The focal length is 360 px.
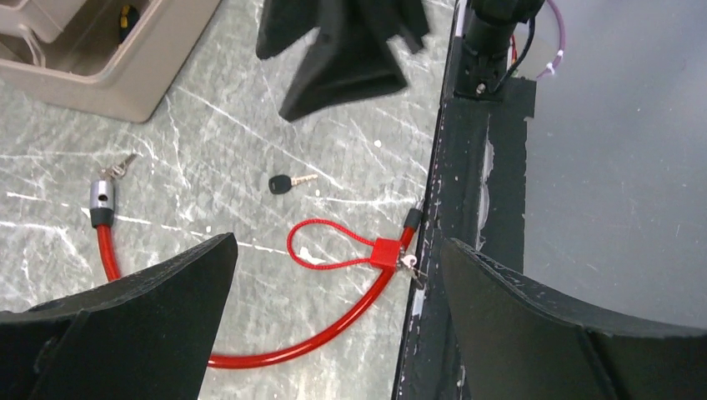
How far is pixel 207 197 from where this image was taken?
46.4cm

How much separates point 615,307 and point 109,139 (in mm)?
676

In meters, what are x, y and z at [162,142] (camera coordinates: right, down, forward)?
(-0.266, -0.084, 0.500)

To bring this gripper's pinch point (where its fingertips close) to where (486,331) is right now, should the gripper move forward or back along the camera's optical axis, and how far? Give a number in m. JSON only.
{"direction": "back", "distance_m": 0.050}

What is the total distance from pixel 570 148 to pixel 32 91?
733 mm

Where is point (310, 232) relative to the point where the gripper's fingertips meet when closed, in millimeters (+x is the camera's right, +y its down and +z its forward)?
(-45, 20, 292)

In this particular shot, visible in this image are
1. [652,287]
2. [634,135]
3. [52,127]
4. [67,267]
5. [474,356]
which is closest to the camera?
[474,356]

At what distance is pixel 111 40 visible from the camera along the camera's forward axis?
1.839ft

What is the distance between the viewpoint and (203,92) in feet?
1.746

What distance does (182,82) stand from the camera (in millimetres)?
541

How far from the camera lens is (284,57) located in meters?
0.554

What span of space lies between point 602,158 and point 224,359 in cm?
52.0

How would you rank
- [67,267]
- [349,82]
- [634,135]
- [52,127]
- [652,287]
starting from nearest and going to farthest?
[349,82] → [652,287] → [67,267] → [634,135] → [52,127]

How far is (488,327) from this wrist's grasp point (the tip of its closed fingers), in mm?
70

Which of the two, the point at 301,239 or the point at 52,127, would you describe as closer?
the point at 301,239

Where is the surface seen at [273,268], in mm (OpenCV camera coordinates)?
(-94, 79, 425)

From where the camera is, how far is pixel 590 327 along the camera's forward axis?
0.062 m

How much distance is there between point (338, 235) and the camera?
0.439m

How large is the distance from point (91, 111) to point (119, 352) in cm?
55.7

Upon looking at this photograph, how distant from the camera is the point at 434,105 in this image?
1.670 ft

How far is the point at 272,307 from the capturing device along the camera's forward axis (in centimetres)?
40.8

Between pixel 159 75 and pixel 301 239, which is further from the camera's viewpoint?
pixel 159 75

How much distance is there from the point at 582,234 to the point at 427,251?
0.187 metres

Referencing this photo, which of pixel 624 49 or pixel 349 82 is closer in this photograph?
pixel 349 82

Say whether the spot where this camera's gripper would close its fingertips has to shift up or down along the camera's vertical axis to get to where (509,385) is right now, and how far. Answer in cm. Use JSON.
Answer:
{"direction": "down", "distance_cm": 2.6}

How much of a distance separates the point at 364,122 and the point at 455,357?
0.315m

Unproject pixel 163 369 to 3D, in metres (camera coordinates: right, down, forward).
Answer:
(-0.050, 0.044, 0.094)
